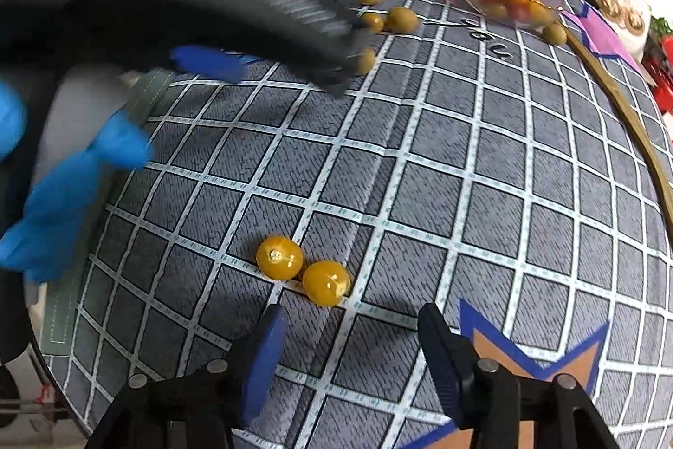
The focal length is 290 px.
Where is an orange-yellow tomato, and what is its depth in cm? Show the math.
Position in the image: (279, 257)
Endpoints: (261, 243), (297, 272)
Size in pixels = sqrt((297 - 261)^2 + (272 - 243)^2) = 46 px
True size ≈ 2.1 cm
Depth = focal length * true size / size in pixels = 290 * 2.1 / 46 = 13.2 cm
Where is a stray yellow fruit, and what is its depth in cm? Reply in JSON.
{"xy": [400, 18], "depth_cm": 17.9}
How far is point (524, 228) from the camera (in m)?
0.138
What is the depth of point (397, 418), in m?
0.115
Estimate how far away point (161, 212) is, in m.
0.160
